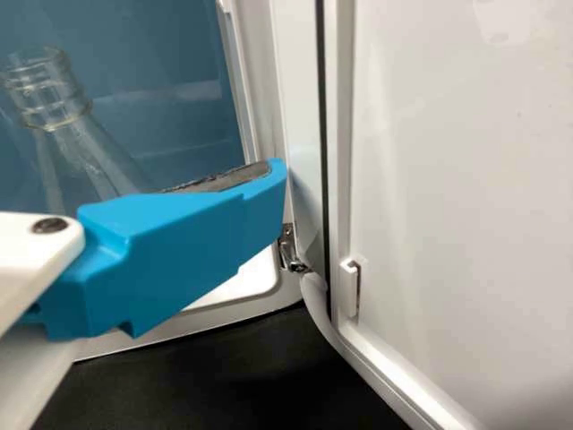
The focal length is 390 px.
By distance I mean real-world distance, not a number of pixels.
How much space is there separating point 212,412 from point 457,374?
0.134 m

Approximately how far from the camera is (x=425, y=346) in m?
0.162

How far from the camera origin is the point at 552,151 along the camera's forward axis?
3.52 inches

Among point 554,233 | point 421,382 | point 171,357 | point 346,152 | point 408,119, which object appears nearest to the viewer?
point 554,233

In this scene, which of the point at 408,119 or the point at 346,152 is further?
the point at 346,152

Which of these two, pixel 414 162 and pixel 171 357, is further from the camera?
pixel 171 357

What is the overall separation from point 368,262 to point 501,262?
0.062 metres

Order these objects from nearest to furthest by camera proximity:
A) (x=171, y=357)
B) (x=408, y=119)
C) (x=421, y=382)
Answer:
1. (x=408, y=119)
2. (x=421, y=382)
3. (x=171, y=357)

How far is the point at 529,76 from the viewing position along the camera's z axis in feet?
0.285

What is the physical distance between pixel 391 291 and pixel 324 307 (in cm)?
5.7

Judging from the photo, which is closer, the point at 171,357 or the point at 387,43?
the point at 387,43

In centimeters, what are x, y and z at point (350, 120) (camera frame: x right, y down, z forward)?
(2.4, -3.4, 13.9)

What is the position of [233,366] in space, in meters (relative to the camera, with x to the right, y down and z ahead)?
(-0.030, 0.091, 0.237)

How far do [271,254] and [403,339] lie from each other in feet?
0.286

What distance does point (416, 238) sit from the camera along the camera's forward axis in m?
0.138

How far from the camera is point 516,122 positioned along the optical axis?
93 mm

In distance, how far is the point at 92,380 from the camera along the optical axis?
0.789 ft

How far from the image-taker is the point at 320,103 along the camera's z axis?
142 mm

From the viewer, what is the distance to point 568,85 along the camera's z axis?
3.20 inches

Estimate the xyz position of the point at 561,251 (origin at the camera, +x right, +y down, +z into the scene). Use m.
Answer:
(0.069, 0.009, 0.097)

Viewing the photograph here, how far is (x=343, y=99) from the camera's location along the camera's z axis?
134 millimetres

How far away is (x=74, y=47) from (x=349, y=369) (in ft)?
1.045

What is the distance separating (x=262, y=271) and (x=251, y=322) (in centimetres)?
3.6
